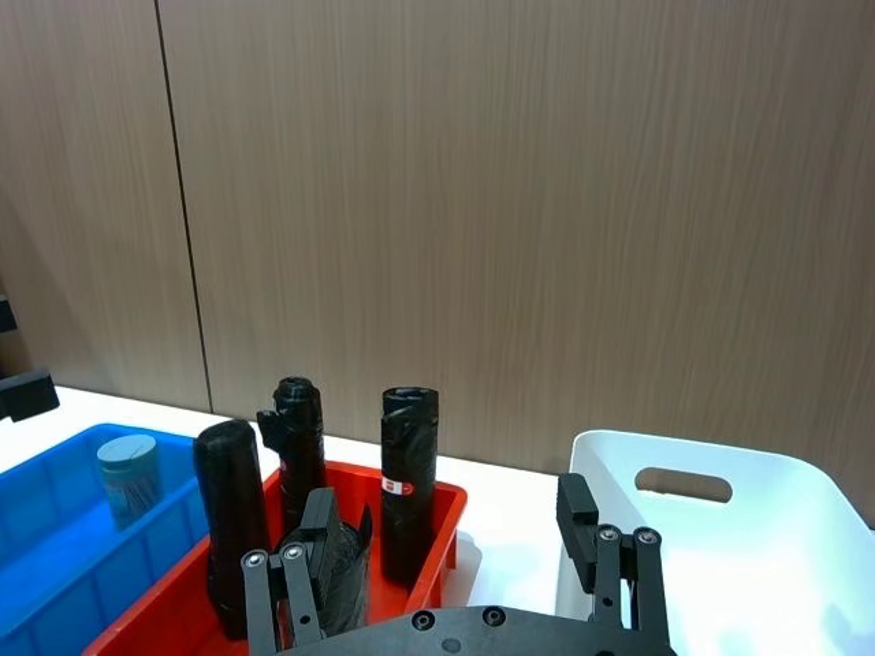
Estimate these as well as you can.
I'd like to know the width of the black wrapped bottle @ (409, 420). 4.0 centimeters
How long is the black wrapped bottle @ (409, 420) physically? 16.5 centimeters
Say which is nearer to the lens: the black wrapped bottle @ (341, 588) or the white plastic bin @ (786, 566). The black wrapped bottle
